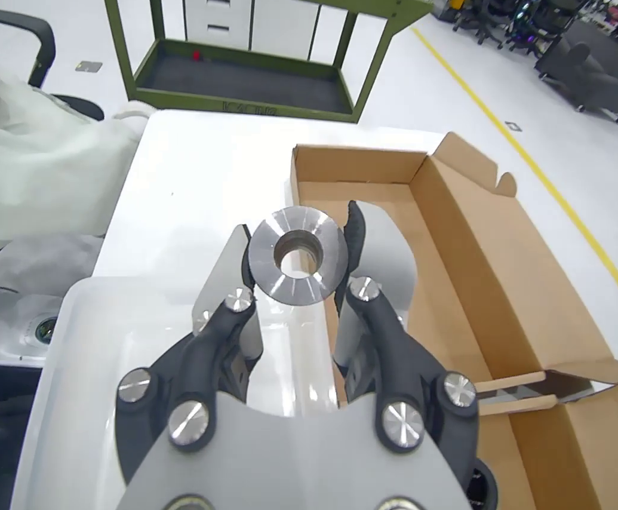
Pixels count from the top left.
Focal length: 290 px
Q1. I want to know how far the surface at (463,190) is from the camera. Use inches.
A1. About 16.6 in from the camera.

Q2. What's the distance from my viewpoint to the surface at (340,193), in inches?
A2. The depth is 17.3 in.

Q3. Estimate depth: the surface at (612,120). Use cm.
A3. Looks like 268.1 cm.

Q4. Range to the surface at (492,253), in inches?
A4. Somewhere near 13.7 in.

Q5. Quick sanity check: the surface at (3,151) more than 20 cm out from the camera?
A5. yes

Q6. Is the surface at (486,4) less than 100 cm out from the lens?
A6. no

